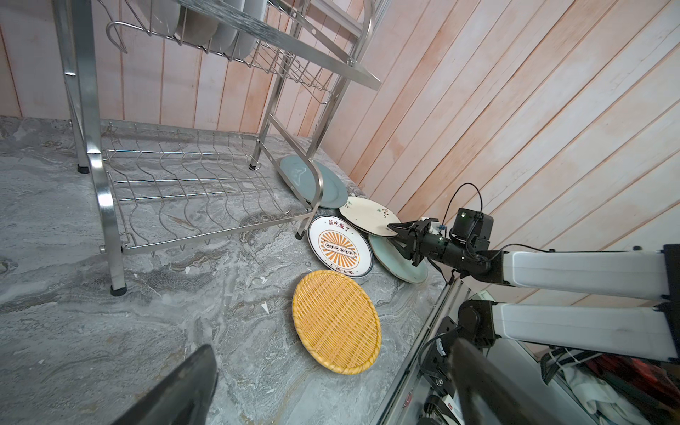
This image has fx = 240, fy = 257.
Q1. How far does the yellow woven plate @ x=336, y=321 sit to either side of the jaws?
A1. Maybe 11 mm to the right.

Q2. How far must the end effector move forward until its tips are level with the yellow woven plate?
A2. Around 246 mm forward.

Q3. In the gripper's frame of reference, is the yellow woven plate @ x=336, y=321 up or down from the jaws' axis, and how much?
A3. Move 260 mm down.

